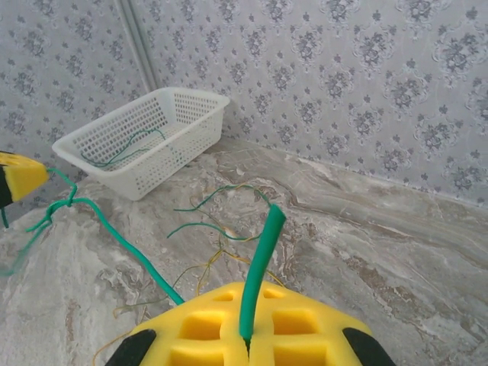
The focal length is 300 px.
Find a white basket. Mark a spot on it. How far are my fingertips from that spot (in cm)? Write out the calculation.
Where the fingertips would meet: pixel (248, 296), depth ≈ 9.3 cm
White basket: pixel (187, 116), depth ≈ 82.2 cm
Forward = object depth - fingertip depth = 82.2 - 9.3 = 72.9 cm
Right of the fingertips ≈ -16.1 cm
Down from the fingertips ≈ -22.1 cm
Straight-line distance = sqrt(forward^2 + right^2 + down^2) = sqrt(72.9^2 + (-16.1)^2 + (-22.1)^2) = 77.9 cm
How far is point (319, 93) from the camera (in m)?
0.56
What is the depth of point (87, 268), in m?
0.50
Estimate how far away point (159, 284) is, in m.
0.45
